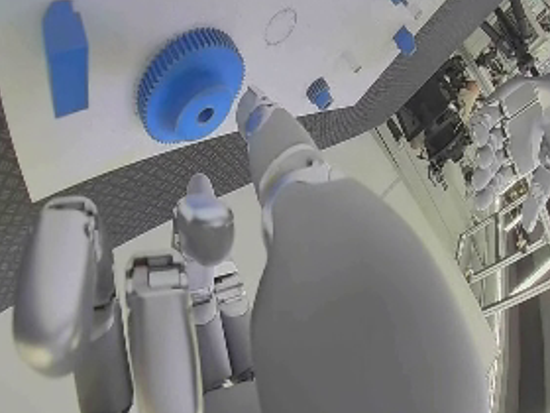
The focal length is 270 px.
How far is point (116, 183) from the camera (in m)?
0.185
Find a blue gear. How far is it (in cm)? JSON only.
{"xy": [191, 83], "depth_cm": 11.8}
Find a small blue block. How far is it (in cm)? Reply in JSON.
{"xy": [65, 56], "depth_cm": 5.7}
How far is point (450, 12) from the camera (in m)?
0.313
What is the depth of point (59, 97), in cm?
6.4
